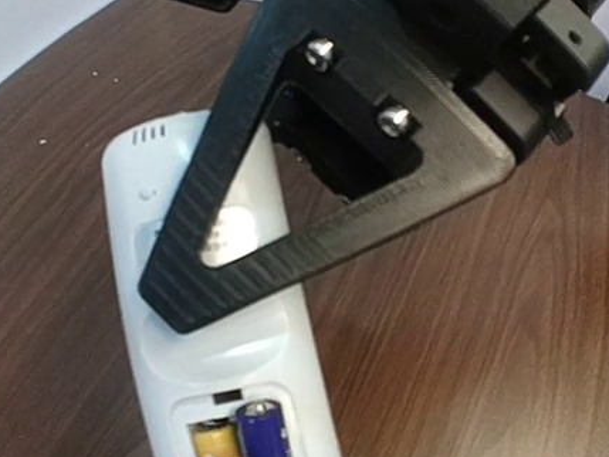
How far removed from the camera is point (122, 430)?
254 mm

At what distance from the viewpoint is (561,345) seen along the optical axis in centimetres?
28.1

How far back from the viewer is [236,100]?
98mm

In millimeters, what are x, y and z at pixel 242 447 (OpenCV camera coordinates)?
(-14, 49, 98)

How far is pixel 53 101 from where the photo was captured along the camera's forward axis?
45.9cm

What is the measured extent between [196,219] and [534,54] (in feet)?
0.258

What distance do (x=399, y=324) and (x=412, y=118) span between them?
22.1 cm

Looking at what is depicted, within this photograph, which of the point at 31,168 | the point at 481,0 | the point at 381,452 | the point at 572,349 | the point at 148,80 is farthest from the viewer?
the point at 148,80

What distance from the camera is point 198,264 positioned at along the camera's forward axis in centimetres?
9.7

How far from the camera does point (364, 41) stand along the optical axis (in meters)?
0.094

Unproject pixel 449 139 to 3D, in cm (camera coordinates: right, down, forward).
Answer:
(2.9, -1.8, 9.2)

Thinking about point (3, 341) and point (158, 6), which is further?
point (158, 6)

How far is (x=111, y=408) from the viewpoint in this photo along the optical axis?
0.262 m

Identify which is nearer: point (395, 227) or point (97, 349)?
point (395, 227)

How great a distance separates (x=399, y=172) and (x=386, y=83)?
0.020m

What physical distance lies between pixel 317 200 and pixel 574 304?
0.674 feet

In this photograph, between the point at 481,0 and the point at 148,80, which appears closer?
the point at 481,0

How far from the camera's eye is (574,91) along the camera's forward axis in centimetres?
8.8

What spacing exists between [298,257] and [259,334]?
2.0 centimetres

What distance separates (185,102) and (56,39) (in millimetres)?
318

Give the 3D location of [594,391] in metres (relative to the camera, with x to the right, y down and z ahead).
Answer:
(0.188, 0.106, 0.259)

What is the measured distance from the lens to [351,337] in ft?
0.954

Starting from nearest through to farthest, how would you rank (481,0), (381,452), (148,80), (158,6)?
(481,0), (381,452), (148,80), (158,6)
